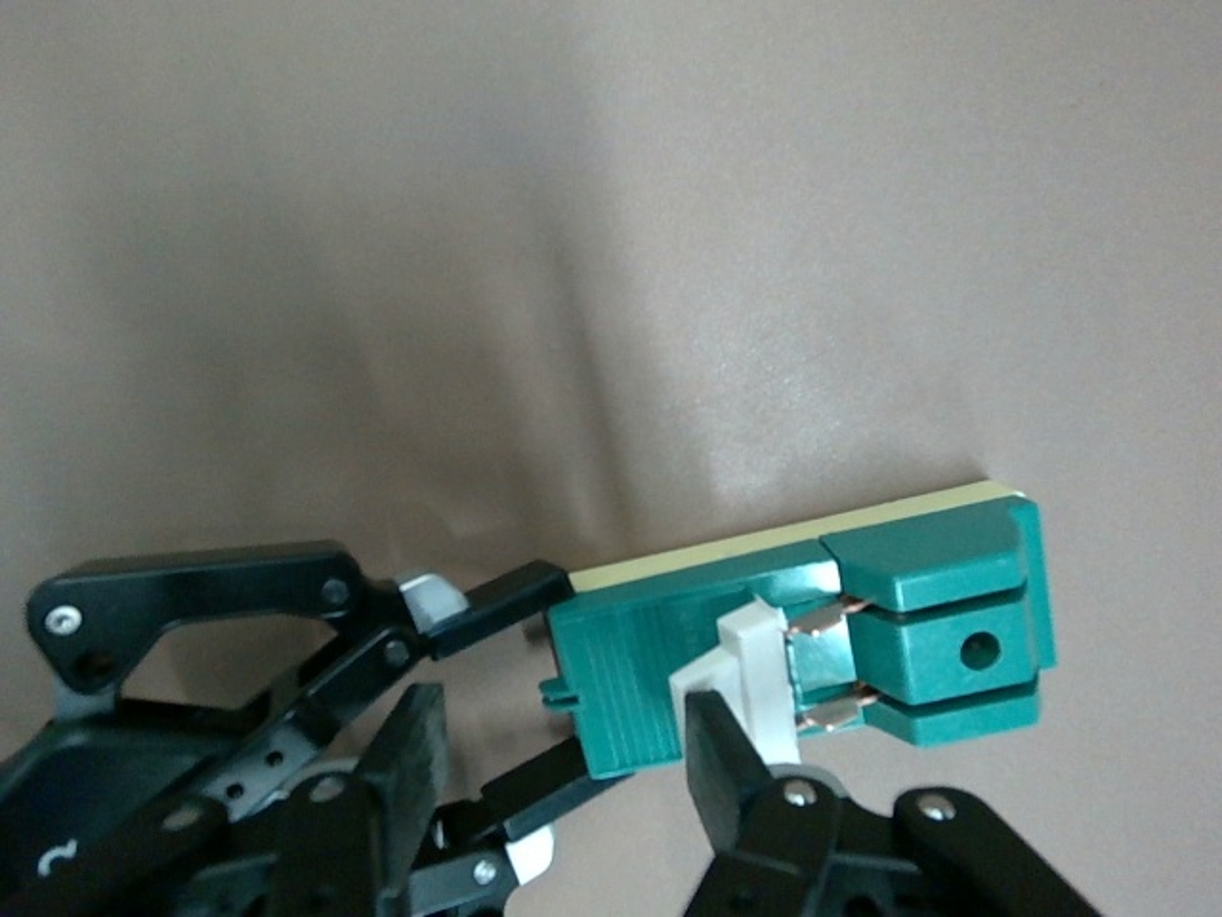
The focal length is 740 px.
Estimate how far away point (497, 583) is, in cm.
18.5
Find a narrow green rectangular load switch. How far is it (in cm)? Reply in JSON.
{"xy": [909, 631], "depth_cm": 15.5}
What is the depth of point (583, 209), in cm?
18.6
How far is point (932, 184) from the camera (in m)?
0.186
